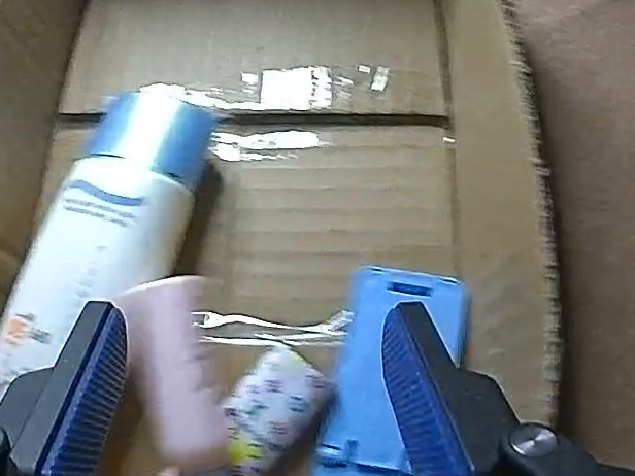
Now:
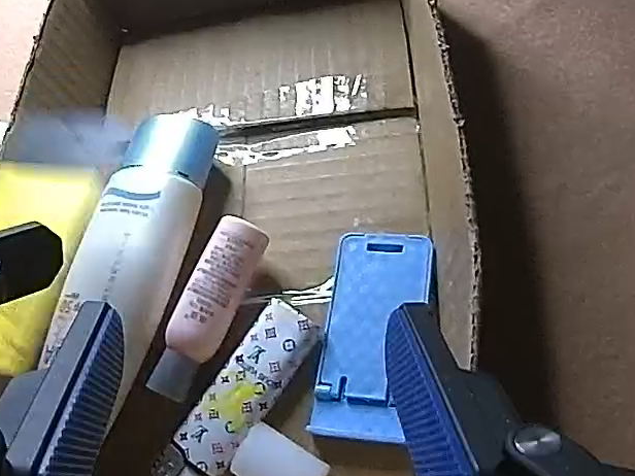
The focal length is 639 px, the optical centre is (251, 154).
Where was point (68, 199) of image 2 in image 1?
moved
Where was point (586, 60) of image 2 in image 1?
[632, 85]
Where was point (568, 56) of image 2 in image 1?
[614, 77]
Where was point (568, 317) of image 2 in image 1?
[597, 380]
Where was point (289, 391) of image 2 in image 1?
[288, 455]
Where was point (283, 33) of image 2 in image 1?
[293, 1]
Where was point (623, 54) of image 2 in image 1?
out of view
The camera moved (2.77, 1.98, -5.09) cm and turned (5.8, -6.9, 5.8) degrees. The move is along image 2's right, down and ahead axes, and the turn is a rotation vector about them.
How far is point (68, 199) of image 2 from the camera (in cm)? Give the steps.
In image 1: it moved, so can't triangulate
Estimated depth: about 18.8 cm
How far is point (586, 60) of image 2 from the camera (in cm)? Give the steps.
In image 1: (632, 85)
Lens distortion: too large to triangulate
Estimated depth: about 26.2 cm
